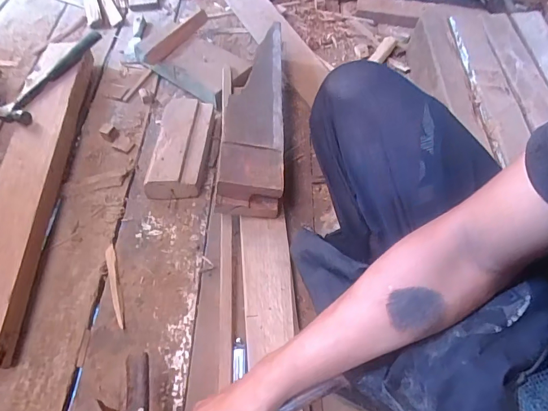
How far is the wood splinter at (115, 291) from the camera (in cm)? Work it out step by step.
Edge pixels: (109, 244), (121, 329)
Actual size ≈ 15.5 cm
Size in pixels = √((121 - 109)² + (329 - 244)²) = 86 px
Focal length ≈ 390 px
Distance = focal length · actual size / size in pixels = 390 · 15.5 / 86 = 70.3 cm
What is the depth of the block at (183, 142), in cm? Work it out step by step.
Edge pixels: (196, 99), (168, 199)
Actual size ≈ 22.9 cm
Size in pixels = √((196 - 168)² + (199 - 99)²) = 104 px
Distance = focal length · actual size / size in pixels = 390 · 22.9 / 104 = 85.9 cm
